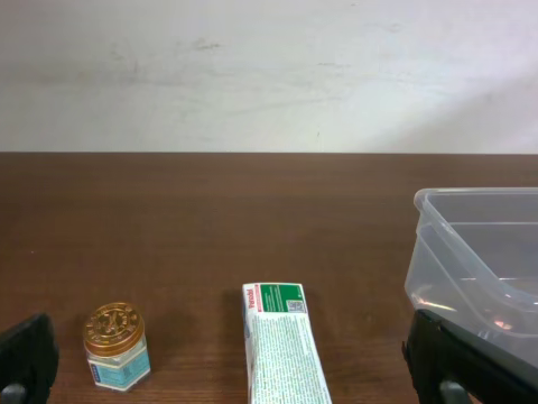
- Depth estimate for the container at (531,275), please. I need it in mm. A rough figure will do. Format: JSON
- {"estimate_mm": 354}
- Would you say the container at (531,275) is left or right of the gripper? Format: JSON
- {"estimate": "right"}
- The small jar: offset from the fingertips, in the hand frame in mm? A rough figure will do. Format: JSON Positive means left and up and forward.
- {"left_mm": 76, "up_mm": -113, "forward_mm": 100}
